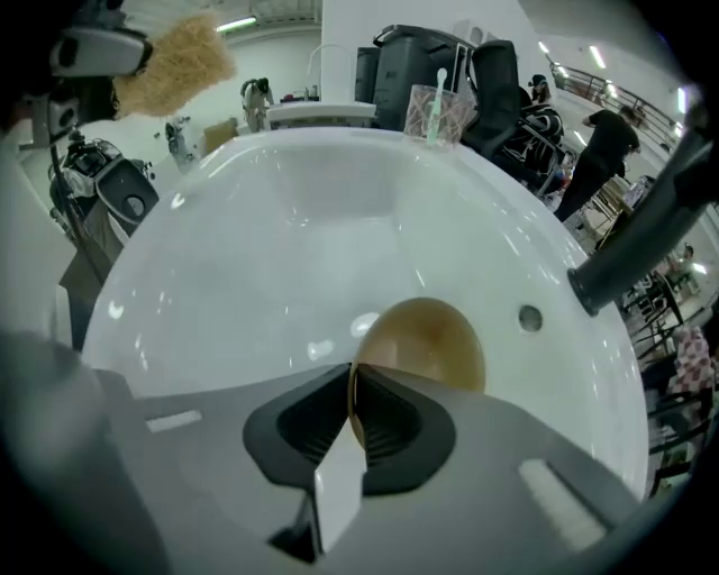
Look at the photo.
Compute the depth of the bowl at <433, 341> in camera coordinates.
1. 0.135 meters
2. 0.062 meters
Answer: 1
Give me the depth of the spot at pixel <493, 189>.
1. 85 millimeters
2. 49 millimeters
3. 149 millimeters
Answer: 3
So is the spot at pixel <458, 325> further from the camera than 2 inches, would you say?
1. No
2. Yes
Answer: 2
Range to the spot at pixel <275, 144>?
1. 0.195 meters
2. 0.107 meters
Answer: 1
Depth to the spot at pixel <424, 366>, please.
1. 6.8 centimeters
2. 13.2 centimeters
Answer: 2
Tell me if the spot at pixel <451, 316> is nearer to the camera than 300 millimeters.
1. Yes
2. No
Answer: 1
